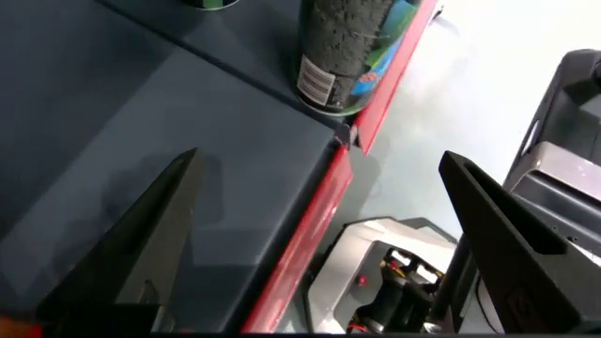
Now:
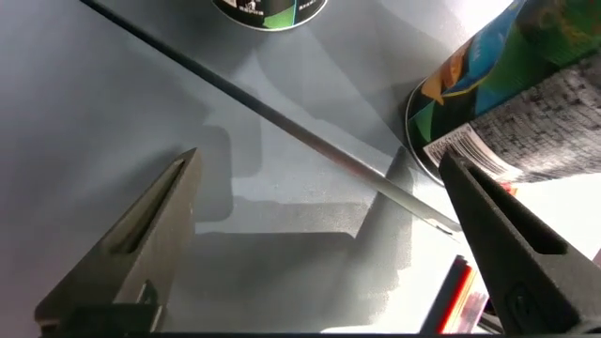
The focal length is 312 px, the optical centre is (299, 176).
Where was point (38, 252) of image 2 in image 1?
[43, 148]
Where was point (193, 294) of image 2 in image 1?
[151, 173]
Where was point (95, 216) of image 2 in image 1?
[84, 127]
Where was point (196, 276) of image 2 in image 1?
[153, 162]
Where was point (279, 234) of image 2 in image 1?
[210, 137]
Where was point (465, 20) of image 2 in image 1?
hidden
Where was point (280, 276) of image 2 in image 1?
[210, 162]
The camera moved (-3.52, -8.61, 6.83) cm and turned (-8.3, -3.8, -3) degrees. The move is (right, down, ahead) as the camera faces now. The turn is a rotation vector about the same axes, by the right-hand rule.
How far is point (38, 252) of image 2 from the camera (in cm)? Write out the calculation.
Same point in image 1: (43, 148)
Lens distortion: small
Corrected for the turn = (43, 148) rotated by (8.3, 3.8, 3) degrees = (73, 91)
Parallax in y = 91 - 252 = -161 px
Pixels from centre = 91 - 176 = -85 px
Depth = (focal length · move down - pixels from centre · move ahead) / parallax = (312 · (-8.61) - (-85) · 6.83) / (-161) = (-2686.32 - (-580.55)) / (-161) = -2105.77 / (-161) = 13.1 cm
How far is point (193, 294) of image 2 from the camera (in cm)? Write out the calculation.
Same point in image 1: (151, 173)
Lens distortion: small
Corrected for the turn = (151, 173) rotated by (8.3, 3.8, 3) degrees = (175, 121)
Parallax in y = 121 - 294 = -173 px
Pixels from centre = 121 - 176 = -55 px
Depth = (focal length · move down - pixels from centre · move ahead) / parallax = (312 · (-8.61) - (-55) · 6.83) / (-173) = (-2686.32 - (-375.65)) / (-173) = -2310.67 / (-173) = 13.4 cm
